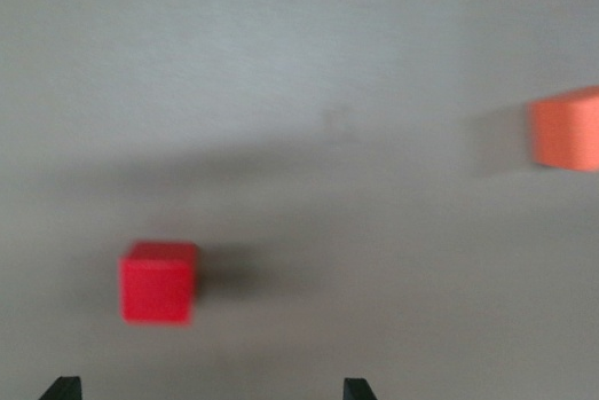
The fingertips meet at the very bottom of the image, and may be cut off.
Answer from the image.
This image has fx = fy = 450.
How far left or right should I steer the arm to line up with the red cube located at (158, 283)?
4.8 cm to the left
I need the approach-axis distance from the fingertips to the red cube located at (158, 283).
Roughly 14.6 cm
